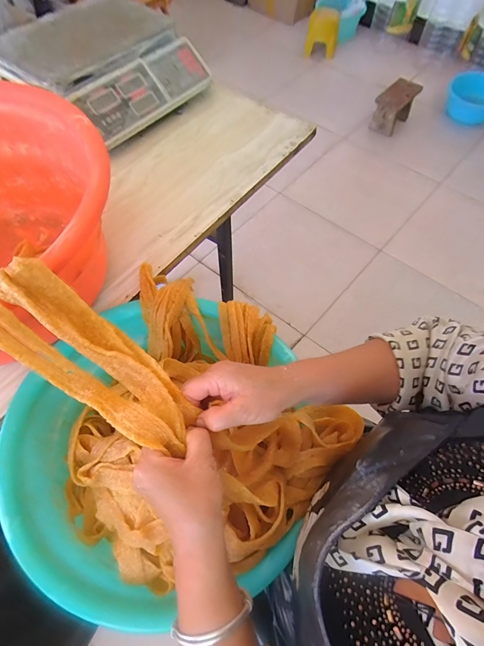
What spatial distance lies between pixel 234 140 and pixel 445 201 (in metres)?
1.15

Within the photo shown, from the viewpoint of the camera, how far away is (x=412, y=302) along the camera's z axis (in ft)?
4.46

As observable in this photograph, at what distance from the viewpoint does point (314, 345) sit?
4.213 feet

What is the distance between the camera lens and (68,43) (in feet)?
2.38

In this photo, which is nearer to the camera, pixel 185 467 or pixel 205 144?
pixel 185 467

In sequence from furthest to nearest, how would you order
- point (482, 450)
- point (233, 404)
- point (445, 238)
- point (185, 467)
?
1. point (445, 238)
2. point (233, 404)
3. point (185, 467)
4. point (482, 450)

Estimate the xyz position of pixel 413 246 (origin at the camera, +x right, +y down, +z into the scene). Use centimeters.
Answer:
(81.8, -33.7, 152.3)

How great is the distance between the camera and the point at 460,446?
0.657 ft

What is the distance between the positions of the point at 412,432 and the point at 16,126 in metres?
0.68

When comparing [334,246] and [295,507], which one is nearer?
[295,507]

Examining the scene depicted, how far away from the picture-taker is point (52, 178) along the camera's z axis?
1.824ft

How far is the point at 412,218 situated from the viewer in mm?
1549

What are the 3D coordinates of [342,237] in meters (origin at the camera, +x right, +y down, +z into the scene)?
(0.526, -0.415, 1.672)

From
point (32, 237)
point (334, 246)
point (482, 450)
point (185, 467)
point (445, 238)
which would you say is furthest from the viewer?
point (334, 246)

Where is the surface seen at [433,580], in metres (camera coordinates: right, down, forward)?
(0.101, 0.135, 0.139)

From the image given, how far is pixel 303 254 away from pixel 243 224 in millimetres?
326

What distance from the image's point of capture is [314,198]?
1705mm

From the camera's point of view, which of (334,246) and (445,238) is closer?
(445,238)

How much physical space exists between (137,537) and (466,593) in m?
0.33

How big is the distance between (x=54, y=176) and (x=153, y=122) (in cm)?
30.2

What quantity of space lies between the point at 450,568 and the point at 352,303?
4.267 feet

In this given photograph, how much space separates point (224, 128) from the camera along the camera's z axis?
77.2 centimetres

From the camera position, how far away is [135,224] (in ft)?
1.94
